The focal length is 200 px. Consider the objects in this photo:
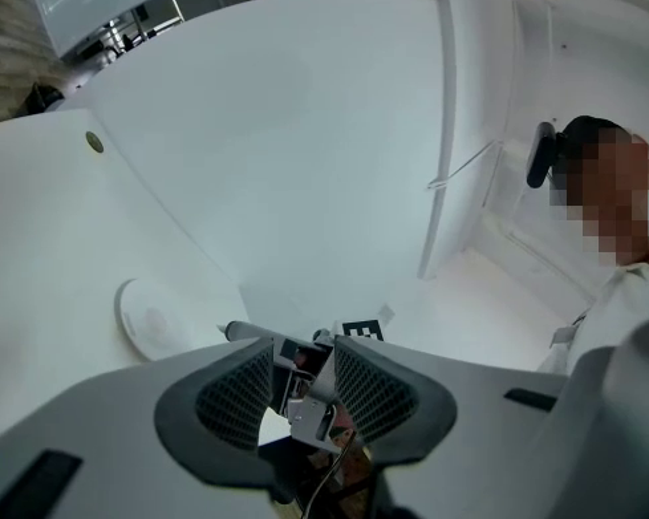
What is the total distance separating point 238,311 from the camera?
69.0 centimetres

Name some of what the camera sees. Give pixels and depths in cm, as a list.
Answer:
- plate [158,317]: 27.7 cm

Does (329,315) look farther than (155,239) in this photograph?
Yes

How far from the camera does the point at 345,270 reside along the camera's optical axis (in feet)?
4.055

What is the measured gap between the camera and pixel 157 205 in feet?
1.526

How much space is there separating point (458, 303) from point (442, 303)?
188 mm

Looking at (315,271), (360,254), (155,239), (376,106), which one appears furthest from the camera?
(360,254)

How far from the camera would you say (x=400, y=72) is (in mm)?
600

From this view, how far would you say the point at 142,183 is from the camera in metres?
0.417

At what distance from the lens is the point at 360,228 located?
106.9 centimetres

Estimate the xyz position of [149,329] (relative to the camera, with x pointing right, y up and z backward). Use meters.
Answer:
(-0.265, -0.117, -0.240)

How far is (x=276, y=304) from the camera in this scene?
3.569 feet

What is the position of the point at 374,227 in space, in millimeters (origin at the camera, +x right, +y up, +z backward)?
(293, 181, -1132)

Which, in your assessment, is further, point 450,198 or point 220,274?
point 450,198

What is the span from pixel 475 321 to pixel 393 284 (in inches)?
41.93

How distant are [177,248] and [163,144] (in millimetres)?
299

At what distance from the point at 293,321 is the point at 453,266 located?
201.2cm

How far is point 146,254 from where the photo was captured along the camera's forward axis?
0.328 m
